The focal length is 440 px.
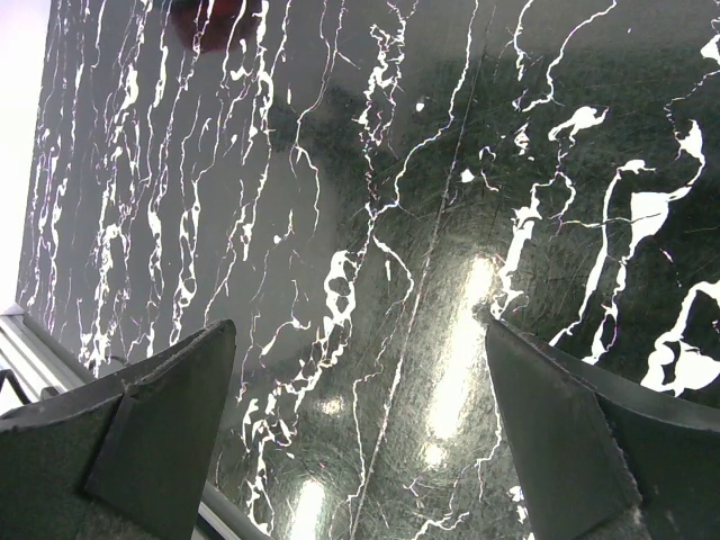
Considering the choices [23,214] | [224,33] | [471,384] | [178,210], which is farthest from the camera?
[23,214]

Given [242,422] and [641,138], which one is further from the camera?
[242,422]

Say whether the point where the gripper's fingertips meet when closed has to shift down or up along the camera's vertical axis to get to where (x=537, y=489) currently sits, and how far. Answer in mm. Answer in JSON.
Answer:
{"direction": "down", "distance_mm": 34}

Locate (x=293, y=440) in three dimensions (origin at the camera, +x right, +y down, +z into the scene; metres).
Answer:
(-0.046, 0.107, 0.284)

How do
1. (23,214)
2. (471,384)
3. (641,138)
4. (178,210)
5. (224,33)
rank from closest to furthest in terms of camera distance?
(641,138)
(471,384)
(224,33)
(178,210)
(23,214)

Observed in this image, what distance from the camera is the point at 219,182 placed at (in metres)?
0.333

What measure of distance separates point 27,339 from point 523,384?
2.198ft

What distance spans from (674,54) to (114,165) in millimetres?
455

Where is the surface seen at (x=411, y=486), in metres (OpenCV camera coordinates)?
(0.025, 0.112, 0.233)

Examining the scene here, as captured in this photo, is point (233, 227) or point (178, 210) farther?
point (178, 210)

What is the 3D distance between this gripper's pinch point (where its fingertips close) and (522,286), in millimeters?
91

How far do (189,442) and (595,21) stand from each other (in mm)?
220

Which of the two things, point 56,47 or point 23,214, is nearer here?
point 56,47

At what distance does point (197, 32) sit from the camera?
35.5 centimetres

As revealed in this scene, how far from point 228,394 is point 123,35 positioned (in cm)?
36.7

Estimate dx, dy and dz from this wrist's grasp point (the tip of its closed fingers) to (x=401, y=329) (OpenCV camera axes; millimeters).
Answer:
(21, 10, 89)

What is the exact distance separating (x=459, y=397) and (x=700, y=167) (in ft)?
0.457

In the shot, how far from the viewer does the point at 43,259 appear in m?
0.535

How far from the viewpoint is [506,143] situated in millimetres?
206

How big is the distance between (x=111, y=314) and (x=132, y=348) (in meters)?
0.050

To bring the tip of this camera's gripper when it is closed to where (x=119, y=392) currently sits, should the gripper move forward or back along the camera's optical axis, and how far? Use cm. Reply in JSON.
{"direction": "back", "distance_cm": 6.2}

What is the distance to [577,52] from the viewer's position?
18.9 centimetres

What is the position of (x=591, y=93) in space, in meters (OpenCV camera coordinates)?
(0.096, -0.077, 0.186)

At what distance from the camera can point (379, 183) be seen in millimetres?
248

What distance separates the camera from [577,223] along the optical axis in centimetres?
18.8

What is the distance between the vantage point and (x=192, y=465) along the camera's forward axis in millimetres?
113

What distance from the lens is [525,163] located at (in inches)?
7.90
